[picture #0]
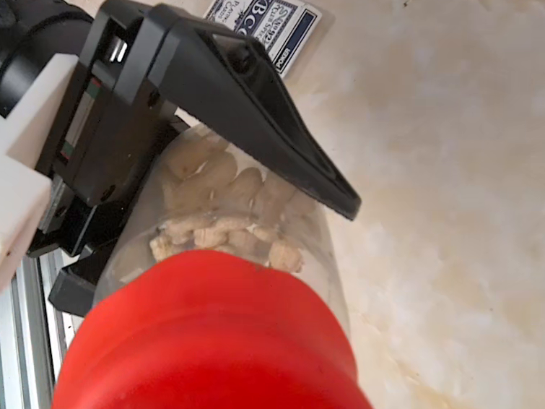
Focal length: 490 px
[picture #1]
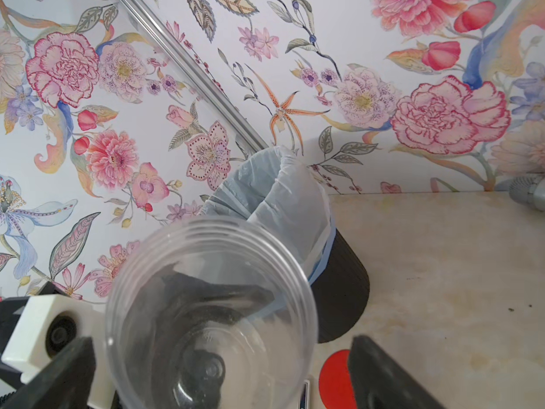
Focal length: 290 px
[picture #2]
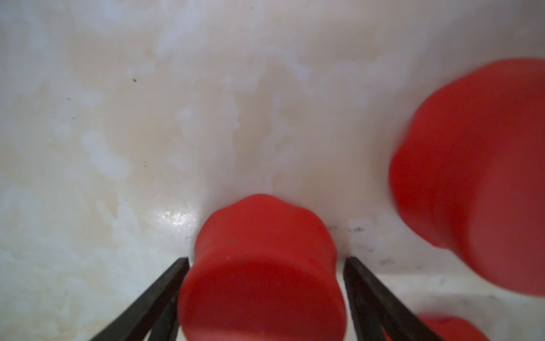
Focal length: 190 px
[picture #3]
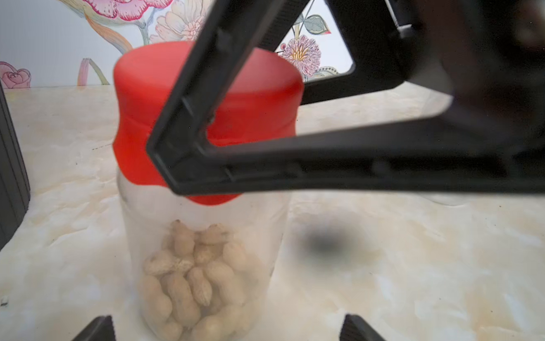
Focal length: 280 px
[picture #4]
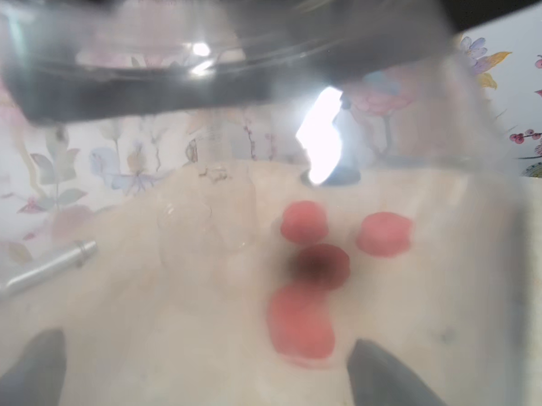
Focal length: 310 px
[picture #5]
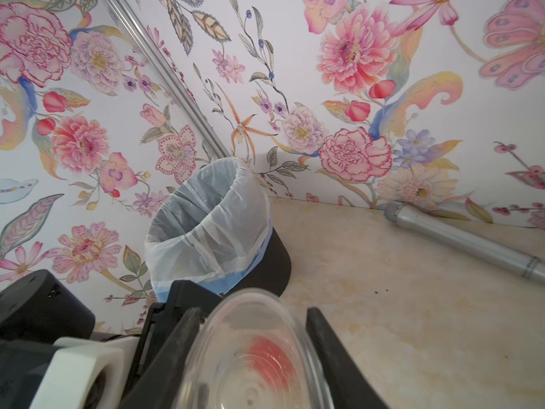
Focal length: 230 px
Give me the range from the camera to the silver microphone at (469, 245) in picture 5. 40.4 centimetres
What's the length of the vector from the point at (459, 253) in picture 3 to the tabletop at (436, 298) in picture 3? 5.7 centimetres
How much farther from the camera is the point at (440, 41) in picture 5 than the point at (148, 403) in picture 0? 22.4 centimetres
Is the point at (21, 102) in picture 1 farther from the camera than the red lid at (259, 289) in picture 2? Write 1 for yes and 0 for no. 1
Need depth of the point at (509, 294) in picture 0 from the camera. 33.3 centimetres
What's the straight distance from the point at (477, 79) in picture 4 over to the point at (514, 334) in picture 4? 43.7 centimetres
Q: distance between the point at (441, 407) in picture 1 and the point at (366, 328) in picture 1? 48.6 centimetres
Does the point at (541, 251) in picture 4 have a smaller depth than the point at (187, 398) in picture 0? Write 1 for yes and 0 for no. 0
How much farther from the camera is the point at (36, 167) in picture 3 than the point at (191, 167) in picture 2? 13.5 centimetres
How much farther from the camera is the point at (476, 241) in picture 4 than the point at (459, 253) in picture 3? 21.6 centimetres
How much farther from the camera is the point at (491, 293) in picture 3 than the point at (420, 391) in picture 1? 13.5 centimetres
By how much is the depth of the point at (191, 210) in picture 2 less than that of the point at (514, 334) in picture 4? 26.6 centimetres
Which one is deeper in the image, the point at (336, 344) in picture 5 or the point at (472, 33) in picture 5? The point at (472, 33) in picture 5
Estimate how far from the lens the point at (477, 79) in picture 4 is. 62.1 centimetres
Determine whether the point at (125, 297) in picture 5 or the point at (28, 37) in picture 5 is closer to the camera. The point at (28, 37) in picture 5
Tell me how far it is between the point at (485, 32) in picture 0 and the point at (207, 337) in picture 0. 37.7 centimetres
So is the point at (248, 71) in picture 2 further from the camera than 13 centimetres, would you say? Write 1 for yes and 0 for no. 0
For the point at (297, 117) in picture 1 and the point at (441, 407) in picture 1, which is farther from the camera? The point at (297, 117) in picture 1
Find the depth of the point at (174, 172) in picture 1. 72.9 centimetres
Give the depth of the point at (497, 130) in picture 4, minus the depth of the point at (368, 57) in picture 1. 16.7 centimetres
